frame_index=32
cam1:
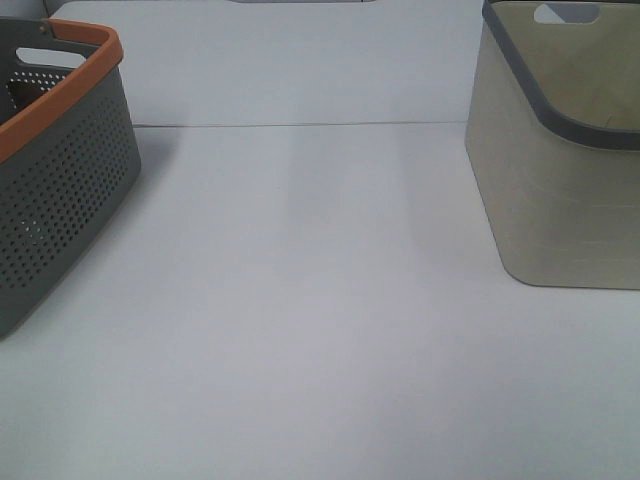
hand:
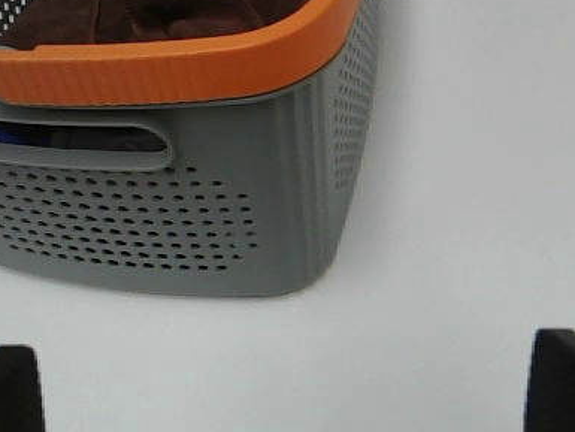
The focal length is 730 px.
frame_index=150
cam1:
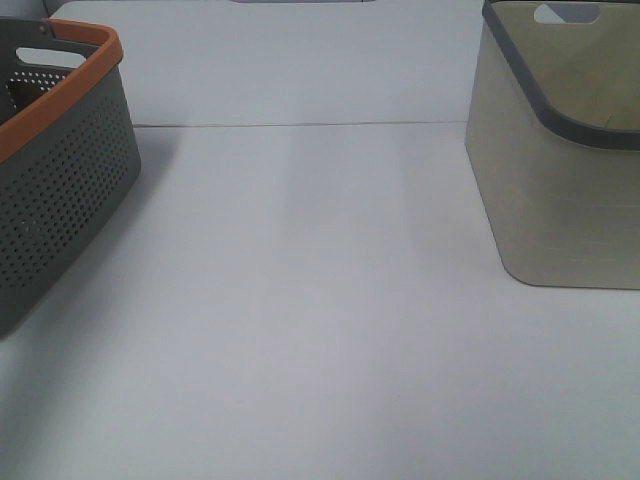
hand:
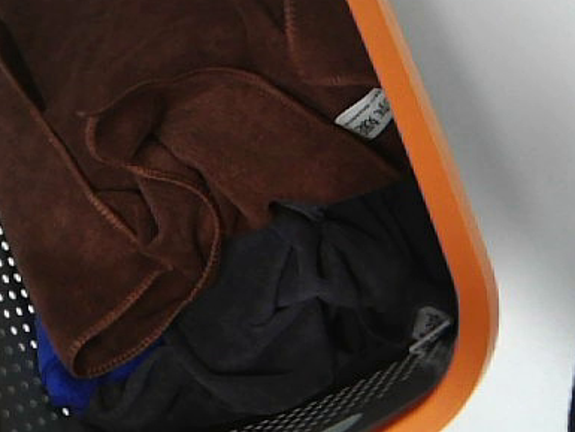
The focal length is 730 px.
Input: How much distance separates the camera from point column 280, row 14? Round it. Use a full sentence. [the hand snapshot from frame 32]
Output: The z-distance from the camera to point column 280, row 14 is 47cm.
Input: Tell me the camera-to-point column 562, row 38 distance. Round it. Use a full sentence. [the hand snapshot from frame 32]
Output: The range from the camera to point column 562, row 38 is 55cm.
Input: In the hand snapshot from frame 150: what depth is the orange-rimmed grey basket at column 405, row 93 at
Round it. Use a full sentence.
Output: The camera is separated from the orange-rimmed grey basket at column 405, row 93 by 23cm.
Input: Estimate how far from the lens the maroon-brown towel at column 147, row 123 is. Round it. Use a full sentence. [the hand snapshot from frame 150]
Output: Along the camera's viewing axis, the maroon-brown towel at column 147, row 123 is 37cm out.
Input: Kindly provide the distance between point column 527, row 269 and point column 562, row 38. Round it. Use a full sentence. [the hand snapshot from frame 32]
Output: Point column 562, row 38 lies at a distance from point column 527, row 269 of about 22cm.
